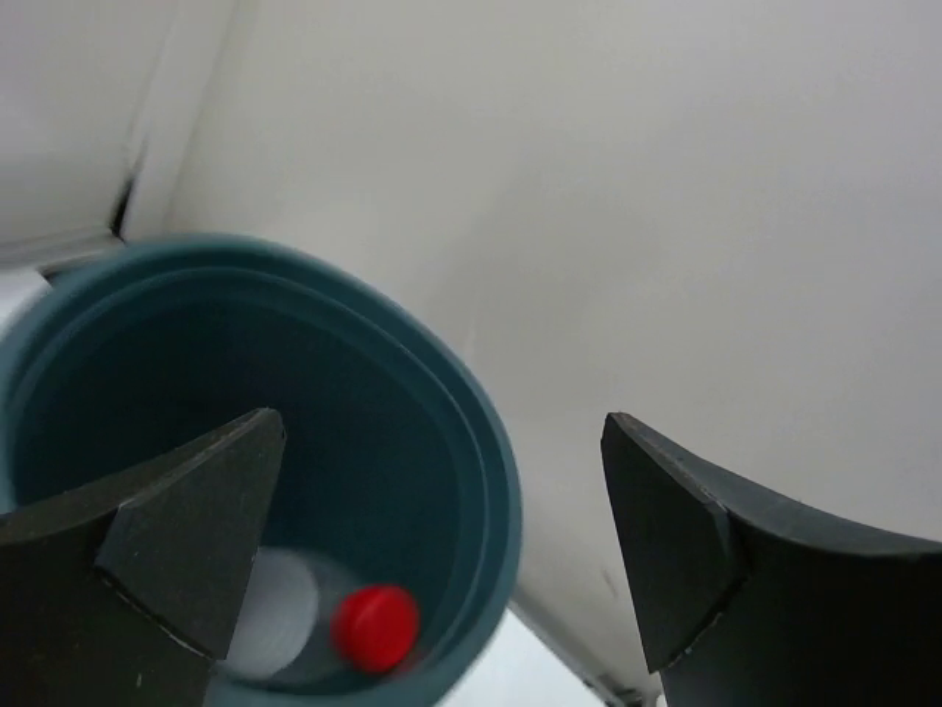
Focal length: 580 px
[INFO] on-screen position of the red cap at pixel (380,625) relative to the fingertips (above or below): below
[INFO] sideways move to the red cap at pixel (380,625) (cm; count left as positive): 3.1
